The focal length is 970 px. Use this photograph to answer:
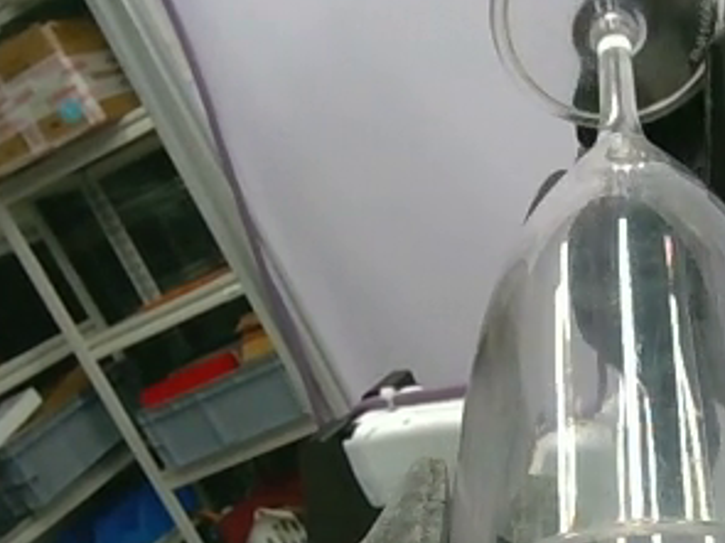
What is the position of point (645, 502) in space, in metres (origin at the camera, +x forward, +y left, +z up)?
(0.108, -0.033, -0.027)

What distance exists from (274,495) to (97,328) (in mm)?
643

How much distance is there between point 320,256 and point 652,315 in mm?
700

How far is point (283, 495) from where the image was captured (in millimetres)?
2589

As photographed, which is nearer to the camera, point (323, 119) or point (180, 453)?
point (323, 119)

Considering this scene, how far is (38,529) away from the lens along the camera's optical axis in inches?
92.19

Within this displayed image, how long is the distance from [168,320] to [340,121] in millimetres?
1823

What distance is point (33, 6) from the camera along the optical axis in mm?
2363

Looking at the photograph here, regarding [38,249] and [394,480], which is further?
[38,249]

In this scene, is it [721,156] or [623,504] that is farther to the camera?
[721,156]

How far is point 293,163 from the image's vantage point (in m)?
0.818

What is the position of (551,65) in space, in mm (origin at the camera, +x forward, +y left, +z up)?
(264, -52, 56)

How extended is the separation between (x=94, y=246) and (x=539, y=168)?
85.10 inches

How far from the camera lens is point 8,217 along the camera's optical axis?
2.559m

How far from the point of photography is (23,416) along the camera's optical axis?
8.169 ft

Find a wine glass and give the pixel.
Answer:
[664,404]

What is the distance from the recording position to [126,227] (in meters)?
2.723

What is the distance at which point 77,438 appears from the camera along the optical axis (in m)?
2.543
